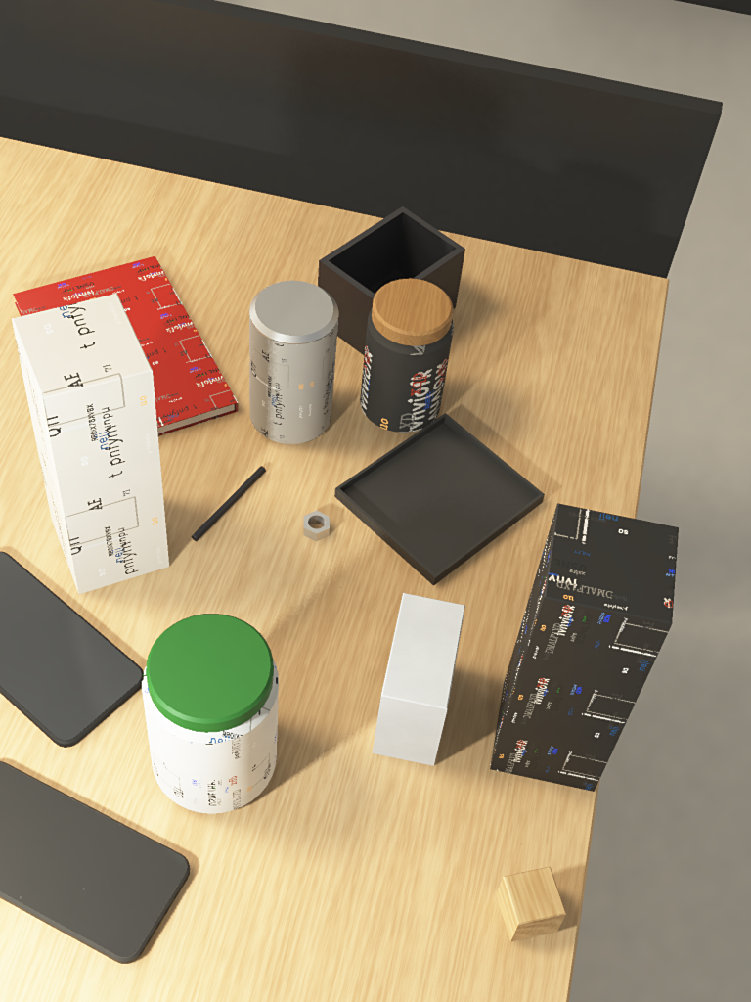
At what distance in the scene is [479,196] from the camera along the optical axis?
132.1 centimetres

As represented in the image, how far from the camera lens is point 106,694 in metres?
0.898

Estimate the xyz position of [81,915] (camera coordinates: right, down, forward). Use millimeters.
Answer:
(-179, 252, 805)

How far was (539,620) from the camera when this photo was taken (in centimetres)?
74.5

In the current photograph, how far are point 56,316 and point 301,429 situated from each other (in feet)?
0.846

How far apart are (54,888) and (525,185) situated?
80.8 centimetres

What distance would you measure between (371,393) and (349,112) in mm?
374

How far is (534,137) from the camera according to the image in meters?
1.254

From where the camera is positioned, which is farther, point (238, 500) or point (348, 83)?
point (348, 83)

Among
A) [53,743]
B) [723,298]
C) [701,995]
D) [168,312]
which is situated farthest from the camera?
[723,298]

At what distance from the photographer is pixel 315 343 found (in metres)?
0.966

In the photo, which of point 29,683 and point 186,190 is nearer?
point 29,683

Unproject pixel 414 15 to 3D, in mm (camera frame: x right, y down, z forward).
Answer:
(80, -1000, 2725)

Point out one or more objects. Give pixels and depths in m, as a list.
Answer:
- box [96,438]: 0.835 m
- jar [211,712]: 0.767 m

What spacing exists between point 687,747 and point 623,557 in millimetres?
1062

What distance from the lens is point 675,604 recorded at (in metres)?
1.871

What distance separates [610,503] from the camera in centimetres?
104.2

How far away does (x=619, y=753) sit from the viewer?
1.720 metres
